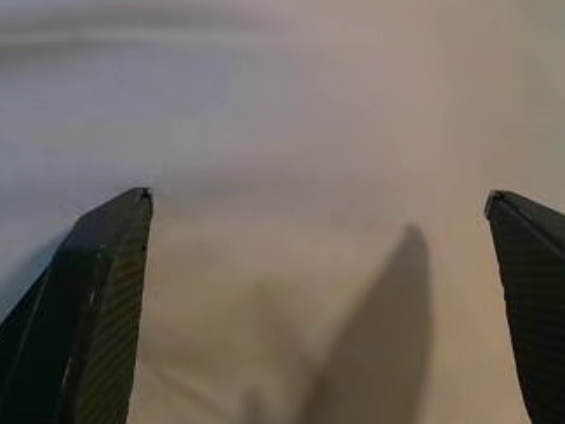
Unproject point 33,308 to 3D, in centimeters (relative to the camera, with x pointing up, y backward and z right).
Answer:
(-1.0, -7.7, -2.7)

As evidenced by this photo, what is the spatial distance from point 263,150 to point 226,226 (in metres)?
0.01

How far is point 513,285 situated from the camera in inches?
4.09

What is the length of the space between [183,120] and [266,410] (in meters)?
0.05

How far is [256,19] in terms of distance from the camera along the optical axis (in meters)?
0.13

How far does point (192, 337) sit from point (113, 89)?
45 millimetres

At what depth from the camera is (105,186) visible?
4.59 inches

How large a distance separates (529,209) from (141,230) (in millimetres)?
58

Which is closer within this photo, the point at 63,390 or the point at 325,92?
the point at 63,390

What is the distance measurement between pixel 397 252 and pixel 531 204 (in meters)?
0.03

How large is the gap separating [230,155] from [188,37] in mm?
24

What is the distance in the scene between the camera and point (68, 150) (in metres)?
0.12

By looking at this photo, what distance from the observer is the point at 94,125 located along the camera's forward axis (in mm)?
120

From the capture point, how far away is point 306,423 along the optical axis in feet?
0.42

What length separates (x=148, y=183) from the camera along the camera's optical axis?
0.385ft

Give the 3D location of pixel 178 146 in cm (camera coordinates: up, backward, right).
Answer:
(1.1, -12.0, -1.8)

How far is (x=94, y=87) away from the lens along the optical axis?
12.2 cm

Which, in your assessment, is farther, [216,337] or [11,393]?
[216,337]

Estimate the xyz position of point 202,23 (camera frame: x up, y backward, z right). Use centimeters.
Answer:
(3.5, -12.8, -1.5)

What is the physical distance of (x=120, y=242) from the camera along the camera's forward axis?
0.09 metres

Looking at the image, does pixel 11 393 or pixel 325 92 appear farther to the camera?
pixel 325 92
